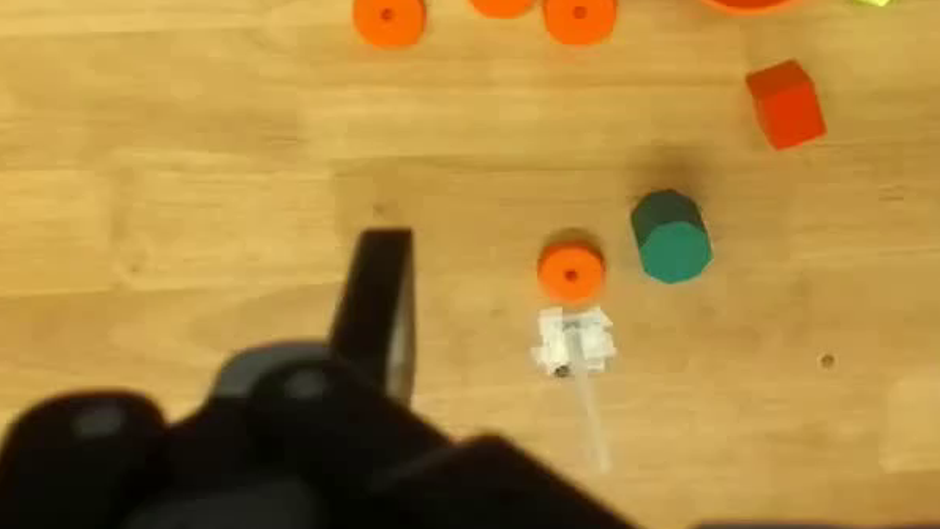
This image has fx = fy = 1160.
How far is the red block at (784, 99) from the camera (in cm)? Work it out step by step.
True size ≈ 4.4 cm
Endpoints: (774, 65), (799, 145)
Size in the image = √((799 - 774)² + (145 - 65)²) = 84 px
Depth = focal length × true size / size in the image = 1160 × 4.4 / 84 = 60.8 cm
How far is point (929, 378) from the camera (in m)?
0.704
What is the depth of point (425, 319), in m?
0.670
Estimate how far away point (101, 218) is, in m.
0.634
